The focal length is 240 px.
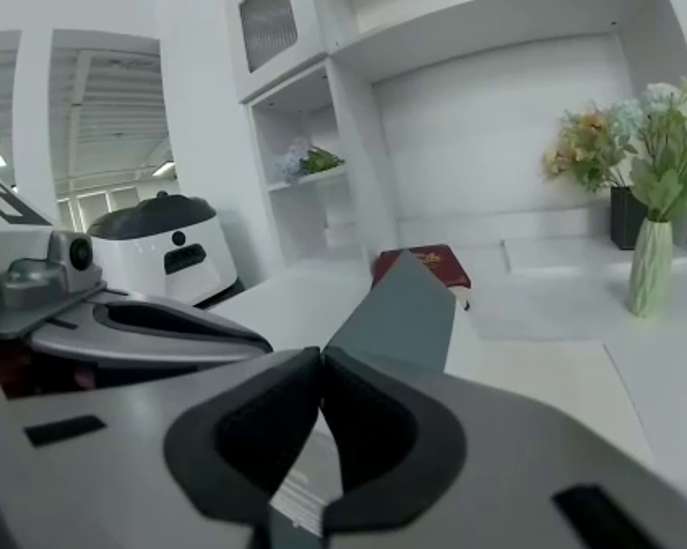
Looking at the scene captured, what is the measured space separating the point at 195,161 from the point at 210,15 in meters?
0.83

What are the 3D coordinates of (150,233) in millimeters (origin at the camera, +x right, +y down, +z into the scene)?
(-656, -119, 684)

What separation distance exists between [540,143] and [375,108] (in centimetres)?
45.1

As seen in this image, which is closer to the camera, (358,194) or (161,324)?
(161,324)

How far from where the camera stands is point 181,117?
1118mm

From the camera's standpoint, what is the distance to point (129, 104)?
1.88 metres

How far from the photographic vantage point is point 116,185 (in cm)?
350.3

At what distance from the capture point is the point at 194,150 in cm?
115.0

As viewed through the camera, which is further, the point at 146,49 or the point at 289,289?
the point at 146,49

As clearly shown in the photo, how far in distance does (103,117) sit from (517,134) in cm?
411.6

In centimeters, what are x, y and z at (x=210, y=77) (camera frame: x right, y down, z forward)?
(-66.8, -97.5, 87.7)

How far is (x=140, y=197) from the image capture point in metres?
4.00

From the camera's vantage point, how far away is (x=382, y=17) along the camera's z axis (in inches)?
18.81

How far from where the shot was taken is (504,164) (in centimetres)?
53.3

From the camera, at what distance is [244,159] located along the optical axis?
964 millimetres

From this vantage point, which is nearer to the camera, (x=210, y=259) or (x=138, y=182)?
(x=210, y=259)

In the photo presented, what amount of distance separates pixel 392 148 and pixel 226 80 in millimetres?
883

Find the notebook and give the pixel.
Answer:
(426,267)
